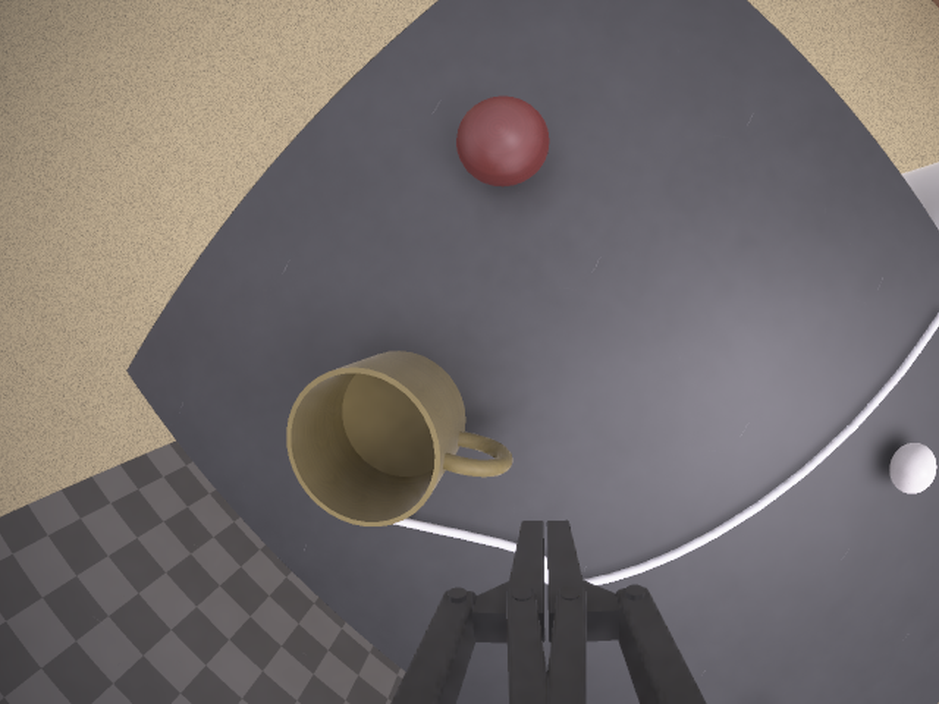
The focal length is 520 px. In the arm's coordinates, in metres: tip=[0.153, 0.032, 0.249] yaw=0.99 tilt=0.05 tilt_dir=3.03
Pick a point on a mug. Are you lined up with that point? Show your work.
Mug: at (383, 437)
Spot straight below the gripper: (549, 405)
Offset right in the image ≈ -0.115 m
Offset up in the image ≈ -0.022 m
Image right, in the arm's axes = (cos(yaw), sin(yaw)) = (cos(0.99), sin(0.99)) = (0.549, 0.836)
Image up, in the arm's axes = (-sin(yaw), cos(yaw)) = (-0.836, 0.549)
Move = offset right × image right + offset up × image up = -0.115 × (0.549, 0.836) + (-0.022) × (-0.836, 0.549) = (-0.045, -0.108) m
Goal = tip + move = (0.153, 0.032) + (-0.045, -0.108) = (0.108, -0.076) m
Distance to move = √((-0.045)² + (-0.108)²) = 0.117 m
Lined up (within 0.02 m)? 0.117 ≥ 0.02, so no
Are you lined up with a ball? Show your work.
Ball: at (502, 141)
Spot straight below the gripper: (549, 405)
Offset right in the image ≈ -0.022 m
Offset up in the image ≈ 0.160 m
Image right, in the arm's axes = (cos(yaw), sin(yaw)) = (cos(0.99), sin(0.99)) = (0.549, 0.836)
Image up, in the arm's axes = (-sin(yaw), cos(yaw)) = (-0.836, 0.549)
Move = offset right × image right + offset up × image up = -0.022 × (0.549, 0.836) + 0.160 × (-0.836, 0.549) = (-0.146, 0.069) m
Goal = tip + move = (0.153, 0.032) + (-0.146, 0.069) = (0.007, 0.101) m
Distance to move = √((-0.146)² + 0.069²) = 0.161 m
Lined up (within 0.02 m)? 0.161 ≥ 0.02, so no
